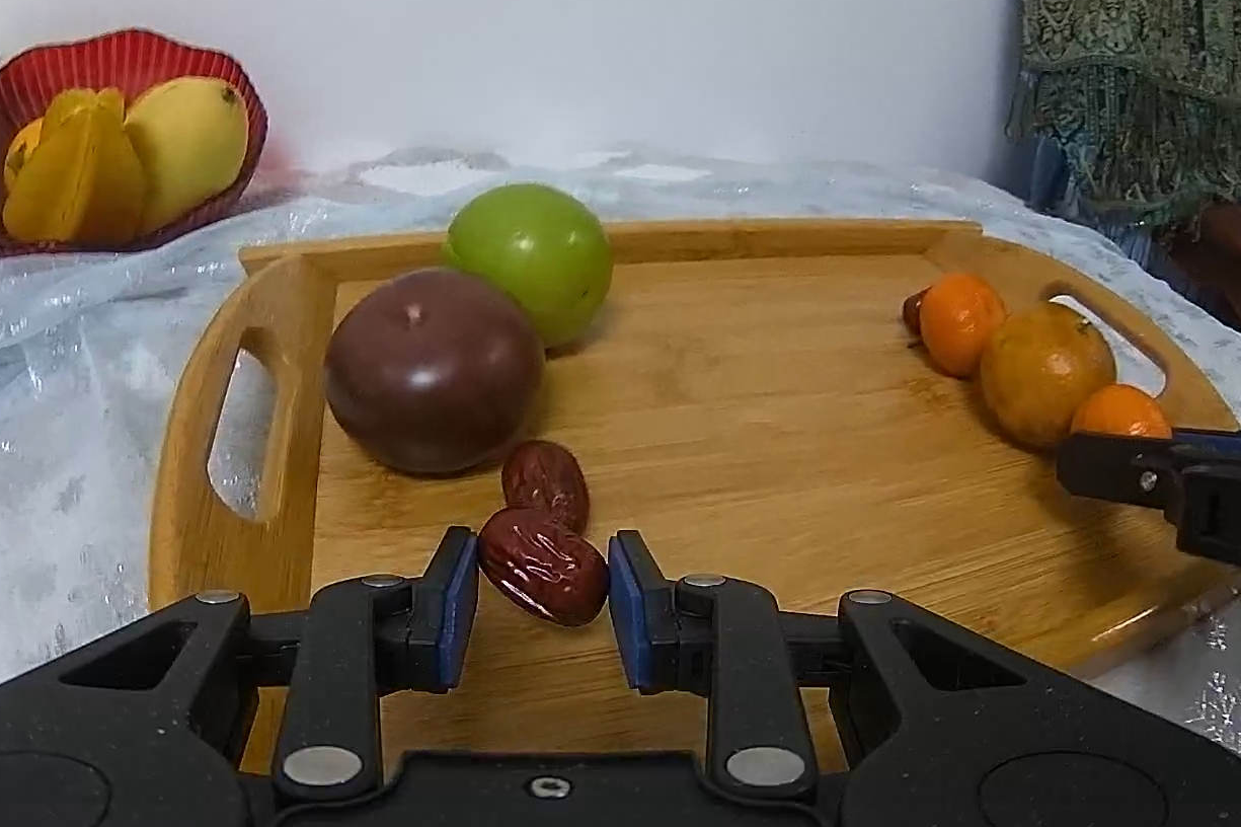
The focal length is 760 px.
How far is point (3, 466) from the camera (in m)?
0.22
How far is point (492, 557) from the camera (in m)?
0.15
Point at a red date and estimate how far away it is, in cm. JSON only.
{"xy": [545, 565], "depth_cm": 15.0}
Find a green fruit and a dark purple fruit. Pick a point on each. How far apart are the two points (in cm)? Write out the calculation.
Green fruit: pixel (530, 260), depth ~ 24.6 cm
Dark purple fruit: pixel (434, 385), depth ~ 20.0 cm
Gap across the image ~ 4.6 cm
Depth gap = 24.6 - 20.0 = 4.6 cm
Distance = sqrt(gap across the image**2 + depth gap**2) = sqrt(4.6**2 + 4.6**2) = 6.5 cm
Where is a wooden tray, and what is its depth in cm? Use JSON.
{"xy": [756, 456], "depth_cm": 23.0}
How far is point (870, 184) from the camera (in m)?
0.51
